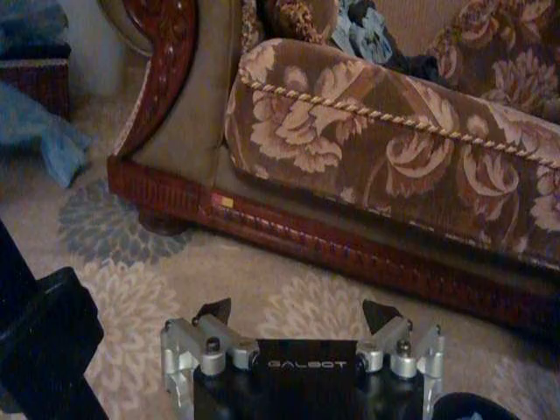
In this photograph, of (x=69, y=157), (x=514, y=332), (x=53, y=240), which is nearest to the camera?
(x=53, y=240)

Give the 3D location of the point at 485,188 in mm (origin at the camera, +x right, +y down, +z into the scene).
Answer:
(424, -39, 599)

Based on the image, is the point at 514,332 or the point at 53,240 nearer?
the point at 53,240

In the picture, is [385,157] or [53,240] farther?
[53,240]

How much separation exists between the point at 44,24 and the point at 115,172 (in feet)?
1.86

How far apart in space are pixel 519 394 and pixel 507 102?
2.581 feet

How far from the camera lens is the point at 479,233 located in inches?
24.64

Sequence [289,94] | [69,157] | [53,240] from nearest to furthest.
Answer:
1. [289,94]
2. [53,240]
3. [69,157]

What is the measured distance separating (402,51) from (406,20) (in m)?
0.13

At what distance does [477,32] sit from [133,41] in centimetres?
117.1

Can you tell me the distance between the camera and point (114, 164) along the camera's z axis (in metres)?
0.72

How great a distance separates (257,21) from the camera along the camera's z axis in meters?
0.65

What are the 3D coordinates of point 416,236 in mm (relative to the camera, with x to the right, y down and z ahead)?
(348, 46, 749)

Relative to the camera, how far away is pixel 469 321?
36.00 inches

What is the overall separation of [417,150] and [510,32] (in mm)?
852

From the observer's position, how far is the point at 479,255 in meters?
0.76

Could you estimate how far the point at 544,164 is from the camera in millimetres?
587

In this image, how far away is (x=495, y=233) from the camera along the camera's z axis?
62.3 cm

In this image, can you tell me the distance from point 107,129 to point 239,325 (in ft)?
2.81

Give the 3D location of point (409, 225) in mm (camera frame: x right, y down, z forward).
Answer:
(282, 20, 640)

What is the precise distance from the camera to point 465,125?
0.58 meters

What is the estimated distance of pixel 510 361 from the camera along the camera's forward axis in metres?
0.85

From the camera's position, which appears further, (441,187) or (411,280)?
(411,280)
